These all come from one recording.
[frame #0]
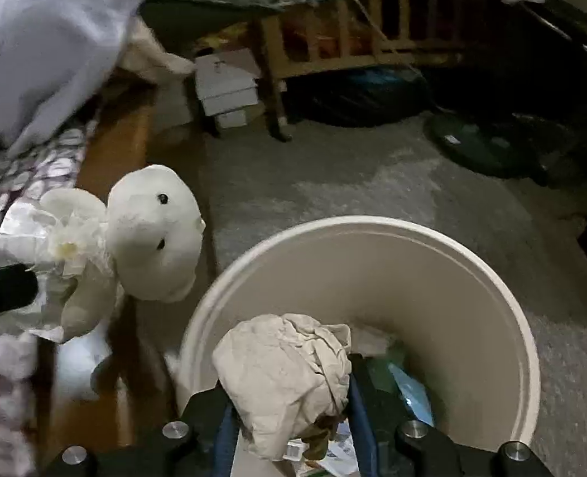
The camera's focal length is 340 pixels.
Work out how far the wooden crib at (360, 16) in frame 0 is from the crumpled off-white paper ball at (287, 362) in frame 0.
Approximately 0.967 meters.
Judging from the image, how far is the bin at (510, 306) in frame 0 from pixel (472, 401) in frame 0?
Approximately 0.109 meters.
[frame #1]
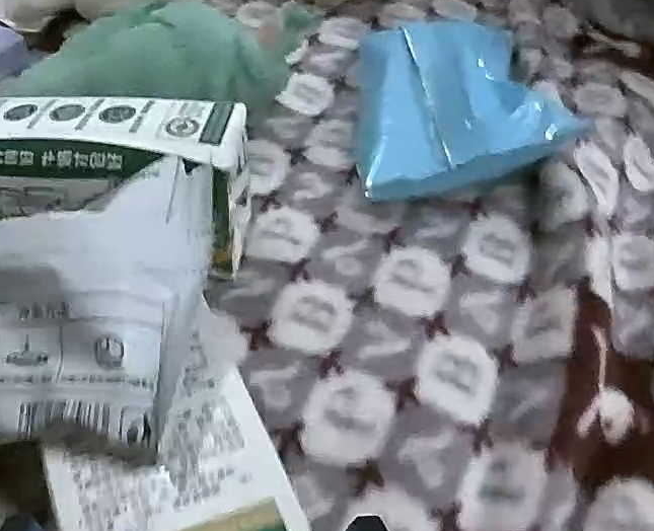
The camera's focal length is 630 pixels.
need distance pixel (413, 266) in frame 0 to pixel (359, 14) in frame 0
Approximately 0.797 meters.
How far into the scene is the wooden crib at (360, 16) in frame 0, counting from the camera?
Approximately 0.788 meters.
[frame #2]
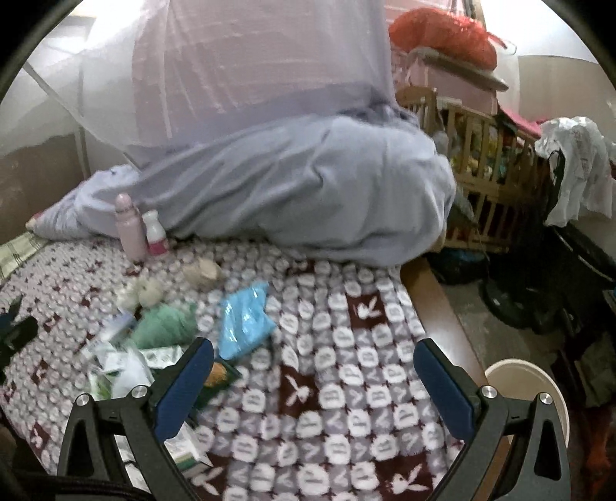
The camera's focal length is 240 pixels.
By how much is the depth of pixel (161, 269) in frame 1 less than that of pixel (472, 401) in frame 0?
0.129 meters.
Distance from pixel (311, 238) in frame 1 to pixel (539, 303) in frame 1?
Approximately 0.081 meters.
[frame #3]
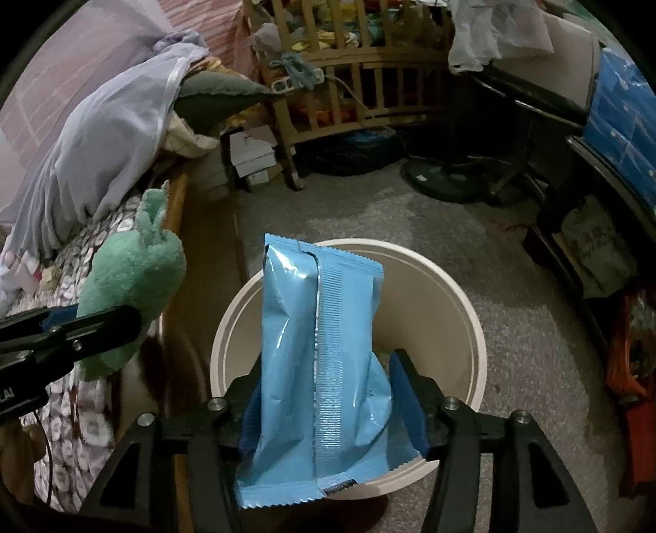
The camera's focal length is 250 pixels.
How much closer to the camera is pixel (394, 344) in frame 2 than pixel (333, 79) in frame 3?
0.372 meters.
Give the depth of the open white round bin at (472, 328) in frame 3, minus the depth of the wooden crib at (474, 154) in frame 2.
-0.487 meters.
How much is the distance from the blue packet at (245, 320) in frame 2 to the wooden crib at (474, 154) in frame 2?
Approximately 1.003 meters.
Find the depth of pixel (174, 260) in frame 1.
Approximately 0.141 meters.
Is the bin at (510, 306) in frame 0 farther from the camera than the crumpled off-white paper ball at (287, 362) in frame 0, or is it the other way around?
The bin.
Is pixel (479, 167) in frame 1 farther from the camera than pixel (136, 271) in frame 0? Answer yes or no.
Yes.
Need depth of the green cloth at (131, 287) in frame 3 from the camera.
Approximately 0.087 meters.
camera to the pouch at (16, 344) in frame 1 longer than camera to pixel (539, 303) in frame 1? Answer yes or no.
No.
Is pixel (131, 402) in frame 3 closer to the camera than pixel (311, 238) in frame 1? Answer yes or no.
Yes.
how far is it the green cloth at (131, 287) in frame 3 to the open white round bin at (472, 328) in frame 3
Approximately 0.258 meters.
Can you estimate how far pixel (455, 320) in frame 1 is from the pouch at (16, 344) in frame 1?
Approximately 0.129 meters.
